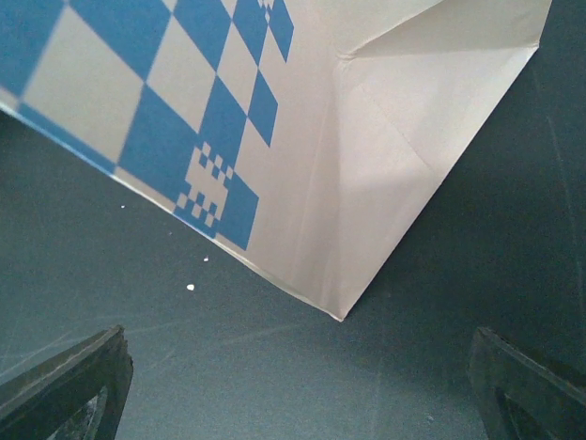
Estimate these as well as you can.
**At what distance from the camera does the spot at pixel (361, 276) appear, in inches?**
roughly 6.2 inches

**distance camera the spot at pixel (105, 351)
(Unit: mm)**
roughly 84 millimeters

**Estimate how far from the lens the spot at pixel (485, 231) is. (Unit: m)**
roughly 0.152 meters

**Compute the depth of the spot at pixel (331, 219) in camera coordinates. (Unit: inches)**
roughly 5.0 inches

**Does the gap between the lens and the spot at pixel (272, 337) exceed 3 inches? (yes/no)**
yes

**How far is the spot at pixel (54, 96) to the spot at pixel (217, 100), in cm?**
roughly 2.9 centimeters

